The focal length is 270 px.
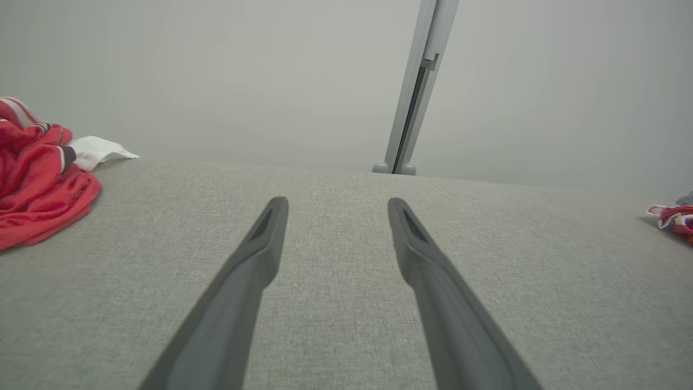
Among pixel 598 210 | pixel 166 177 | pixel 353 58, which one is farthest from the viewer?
pixel 353 58

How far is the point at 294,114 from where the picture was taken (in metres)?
0.588

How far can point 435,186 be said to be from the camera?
0.351 m

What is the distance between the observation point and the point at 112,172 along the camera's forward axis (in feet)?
0.984

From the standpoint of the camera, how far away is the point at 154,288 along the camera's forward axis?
0.173m

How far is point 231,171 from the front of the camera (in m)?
0.324

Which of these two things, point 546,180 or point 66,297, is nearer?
point 66,297

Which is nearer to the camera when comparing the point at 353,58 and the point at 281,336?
the point at 281,336

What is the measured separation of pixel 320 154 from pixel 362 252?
449mm

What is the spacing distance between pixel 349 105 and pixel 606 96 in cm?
63.1

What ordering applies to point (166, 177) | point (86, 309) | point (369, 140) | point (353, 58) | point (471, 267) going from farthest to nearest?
point (369, 140), point (353, 58), point (166, 177), point (471, 267), point (86, 309)

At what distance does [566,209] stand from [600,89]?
0.499m

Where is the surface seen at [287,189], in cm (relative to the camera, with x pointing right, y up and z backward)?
(-6.6, -0.2, -29.9)

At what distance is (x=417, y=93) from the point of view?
0.611 m

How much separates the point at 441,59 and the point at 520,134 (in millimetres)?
292

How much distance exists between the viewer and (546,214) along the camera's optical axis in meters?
0.317

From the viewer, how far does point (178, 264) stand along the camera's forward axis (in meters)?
0.192

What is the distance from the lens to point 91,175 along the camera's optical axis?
0.275 meters

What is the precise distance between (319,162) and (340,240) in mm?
441

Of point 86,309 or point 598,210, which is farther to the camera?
point 598,210

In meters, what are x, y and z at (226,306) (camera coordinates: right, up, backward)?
(-0.028, -0.028, -0.062)

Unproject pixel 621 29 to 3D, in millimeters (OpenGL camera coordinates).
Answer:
(604, 348, -535)

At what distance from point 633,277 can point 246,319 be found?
1.134ft
